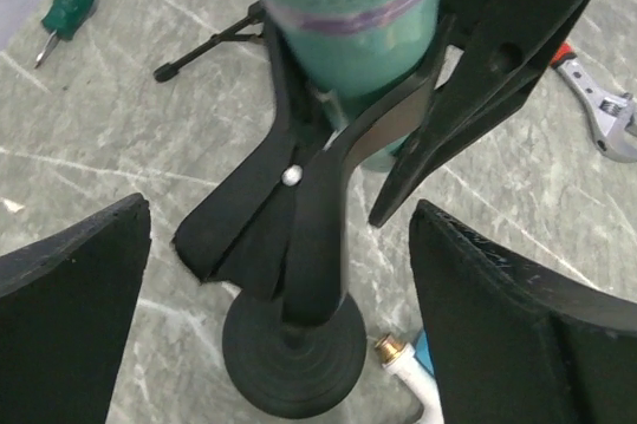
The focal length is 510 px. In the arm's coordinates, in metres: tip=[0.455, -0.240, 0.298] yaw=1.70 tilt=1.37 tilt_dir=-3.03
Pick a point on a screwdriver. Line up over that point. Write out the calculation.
Screwdriver: pixel (67, 6)
Going straight down, the gripper lands at: (279, 208)
Error right in the image ~ -0.188 m
Error up in the image ~ 0.276 m
Image right, in the arm's axes = (cos(yaw), sin(yaw)) = (cos(1.70), sin(1.70)) = (-0.129, 0.992)
Image up, in the arm's axes = (-sin(yaw), cos(yaw)) = (-0.992, -0.129)
Move = error right * image right + error up * image up = -0.188 * (-0.129, 0.992) + 0.276 * (-0.992, -0.129) = (-0.250, -0.222) m
Target = tip + move = (0.455, -0.240) + (-0.250, -0.222) = (0.205, -0.462) m
Distance to move = sqrt((-0.250)**2 + (-0.222)**2) = 0.334 m
Already lined up (within 0.02 m)? 0.334 >= 0.02, so no
